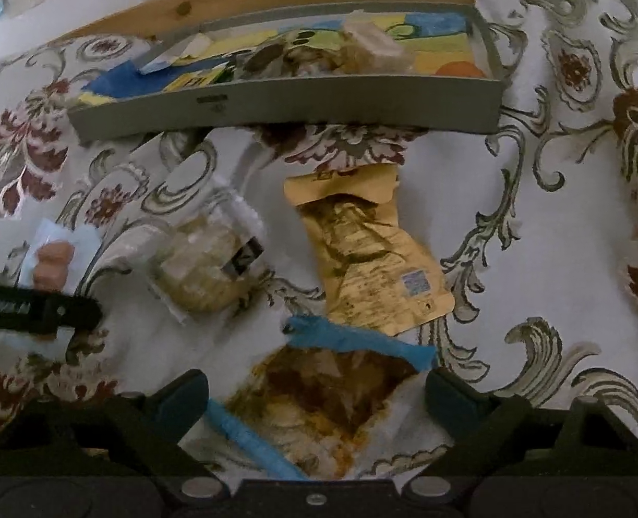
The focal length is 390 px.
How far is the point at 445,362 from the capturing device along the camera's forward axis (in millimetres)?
157

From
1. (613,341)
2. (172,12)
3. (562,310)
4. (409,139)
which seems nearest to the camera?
(613,341)

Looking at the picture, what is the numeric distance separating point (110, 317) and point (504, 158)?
9.69 inches

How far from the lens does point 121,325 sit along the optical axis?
19.8 cm

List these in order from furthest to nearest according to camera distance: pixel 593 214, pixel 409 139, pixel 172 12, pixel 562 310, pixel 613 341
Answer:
pixel 172 12 > pixel 409 139 > pixel 593 214 > pixel 562 310 > pixel 613 341

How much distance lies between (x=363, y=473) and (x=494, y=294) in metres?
0.109

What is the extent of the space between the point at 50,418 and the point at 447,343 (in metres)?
0.154

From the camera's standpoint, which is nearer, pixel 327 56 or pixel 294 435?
pixel 294 435

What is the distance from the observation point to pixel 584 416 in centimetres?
6.9

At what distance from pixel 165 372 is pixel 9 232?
226 mm

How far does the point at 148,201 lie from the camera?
0.218 meters

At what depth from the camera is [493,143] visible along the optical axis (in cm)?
20.6

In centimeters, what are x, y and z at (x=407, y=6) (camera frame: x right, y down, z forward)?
(9.9, -28.6, 36.5)

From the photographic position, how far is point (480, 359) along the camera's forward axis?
14.8 centimetres

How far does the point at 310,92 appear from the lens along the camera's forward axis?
0.222 m

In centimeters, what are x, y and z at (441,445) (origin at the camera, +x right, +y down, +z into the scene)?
(4.2, 6.3, 11.7)

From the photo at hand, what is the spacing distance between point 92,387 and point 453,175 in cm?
23.1

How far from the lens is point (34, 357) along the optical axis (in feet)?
0.604

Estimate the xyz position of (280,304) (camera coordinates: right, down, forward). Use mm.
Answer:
(-20, 23, 200)

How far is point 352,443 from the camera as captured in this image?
125 millimetres

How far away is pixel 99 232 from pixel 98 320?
2.65 inches

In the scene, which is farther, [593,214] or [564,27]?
[564,27]

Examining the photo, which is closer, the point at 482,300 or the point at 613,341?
the point at 613,341
